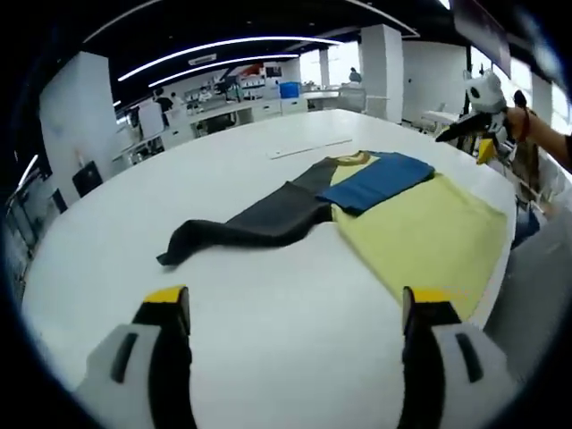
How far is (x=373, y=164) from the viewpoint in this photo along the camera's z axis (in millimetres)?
423

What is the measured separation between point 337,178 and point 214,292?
12.42 inches

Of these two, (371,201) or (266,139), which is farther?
(266,139)

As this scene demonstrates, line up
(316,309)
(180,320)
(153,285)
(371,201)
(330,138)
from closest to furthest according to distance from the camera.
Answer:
(180,320)
(316,309)
(153,285)
(371,201)
(330,138)

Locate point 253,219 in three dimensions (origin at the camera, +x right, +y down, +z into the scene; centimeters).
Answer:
(-6.7, 1.5, 30.6)

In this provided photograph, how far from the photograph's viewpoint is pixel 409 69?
3.152 m

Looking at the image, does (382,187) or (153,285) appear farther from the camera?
(382,187)

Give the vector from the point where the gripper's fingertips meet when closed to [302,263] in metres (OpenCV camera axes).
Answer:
(0.013, 0.017, 0.109)

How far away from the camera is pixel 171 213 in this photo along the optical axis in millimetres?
347

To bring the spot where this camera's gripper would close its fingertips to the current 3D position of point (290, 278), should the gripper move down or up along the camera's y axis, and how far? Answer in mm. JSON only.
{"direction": "down", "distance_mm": 31}

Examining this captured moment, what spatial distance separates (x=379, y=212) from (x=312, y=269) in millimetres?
155

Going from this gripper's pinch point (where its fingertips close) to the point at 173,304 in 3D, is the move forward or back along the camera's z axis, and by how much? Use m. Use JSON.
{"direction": "back", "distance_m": 0.050}

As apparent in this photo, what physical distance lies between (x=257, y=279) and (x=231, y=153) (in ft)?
1.621

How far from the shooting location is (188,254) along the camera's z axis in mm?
251

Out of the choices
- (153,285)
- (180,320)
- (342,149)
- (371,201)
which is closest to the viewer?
(180,320)

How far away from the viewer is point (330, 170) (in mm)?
418

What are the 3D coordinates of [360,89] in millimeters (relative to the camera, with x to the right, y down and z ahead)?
(992, -1801, 2273)

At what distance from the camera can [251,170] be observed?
18.23 inches

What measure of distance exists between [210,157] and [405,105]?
5.297 m

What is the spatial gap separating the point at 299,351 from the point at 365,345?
65mm

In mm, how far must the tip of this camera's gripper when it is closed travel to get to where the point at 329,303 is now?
90

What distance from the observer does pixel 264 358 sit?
140 millimetres

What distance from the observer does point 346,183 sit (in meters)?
0.365

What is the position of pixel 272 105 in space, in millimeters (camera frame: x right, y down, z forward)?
(-287, -1361, 2180)

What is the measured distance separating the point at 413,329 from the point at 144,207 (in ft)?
1.830

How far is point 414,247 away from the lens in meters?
0.227

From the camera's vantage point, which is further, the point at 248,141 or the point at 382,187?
the point at 248,141
